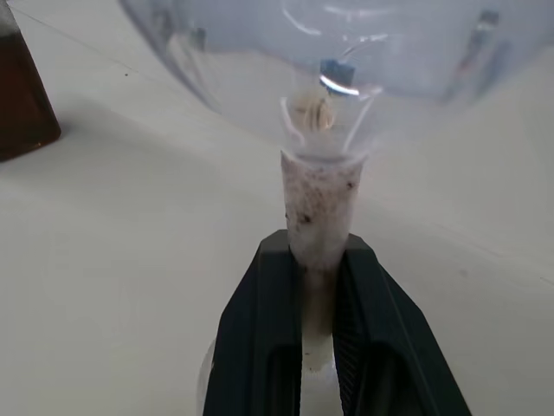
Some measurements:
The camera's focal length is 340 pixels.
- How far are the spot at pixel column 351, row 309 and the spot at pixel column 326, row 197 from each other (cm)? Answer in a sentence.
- Going straight from the spot at pixel column 351, row 309 to the spot at pixel column 326, row 197 covers 2.2 cm.
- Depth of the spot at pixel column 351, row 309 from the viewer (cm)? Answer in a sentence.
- From the viewpoint of this photo, the spot at pixel column 351, row 309 is 6.4 cm away.
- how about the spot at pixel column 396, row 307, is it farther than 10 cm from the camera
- No.
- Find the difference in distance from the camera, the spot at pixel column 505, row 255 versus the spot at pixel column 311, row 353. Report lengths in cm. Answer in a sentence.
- The depth gap between the spot at pixel column 311, row 353 and the farther spot at pixel column 505, row 255 is 7.7 cm.
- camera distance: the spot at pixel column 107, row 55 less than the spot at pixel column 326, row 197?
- No.
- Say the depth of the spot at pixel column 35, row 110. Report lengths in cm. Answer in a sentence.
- The camera is separated from the spot at pixel column 35, row 110 by 19.9 cm.
